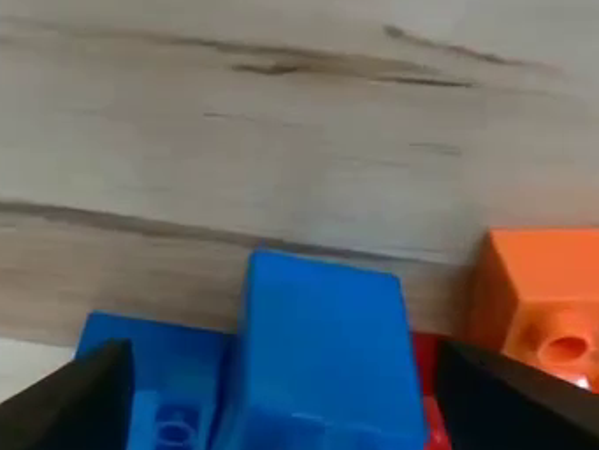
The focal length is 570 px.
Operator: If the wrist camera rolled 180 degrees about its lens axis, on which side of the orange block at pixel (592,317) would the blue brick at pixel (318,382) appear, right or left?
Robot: Right.
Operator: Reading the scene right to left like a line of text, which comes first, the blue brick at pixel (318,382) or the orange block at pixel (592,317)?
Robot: The orange block.
